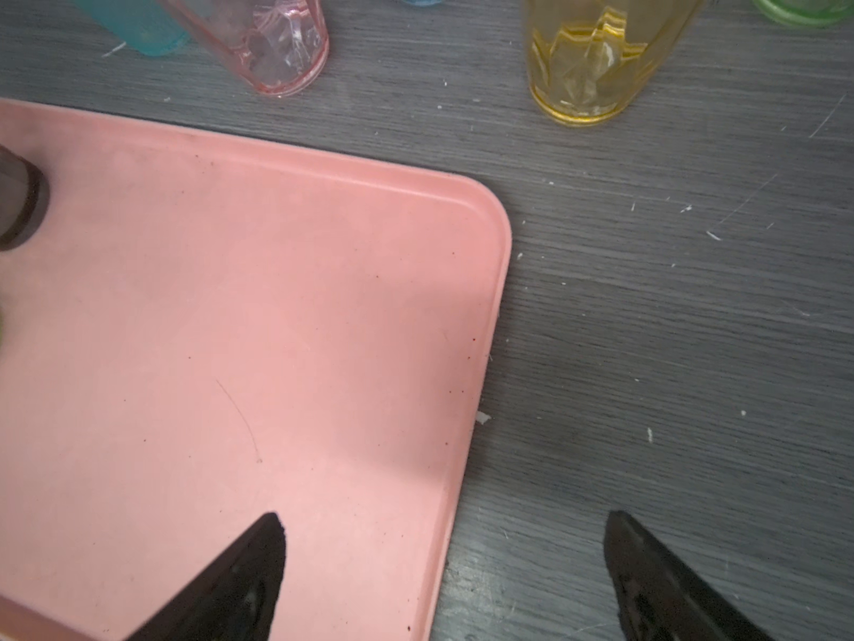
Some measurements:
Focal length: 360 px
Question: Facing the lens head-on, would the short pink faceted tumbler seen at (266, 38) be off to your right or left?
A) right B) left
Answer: A)

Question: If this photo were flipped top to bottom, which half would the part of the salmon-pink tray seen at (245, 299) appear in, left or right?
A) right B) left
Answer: B)

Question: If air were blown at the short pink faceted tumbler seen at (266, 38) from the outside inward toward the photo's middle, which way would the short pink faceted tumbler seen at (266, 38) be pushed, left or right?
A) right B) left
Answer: A)

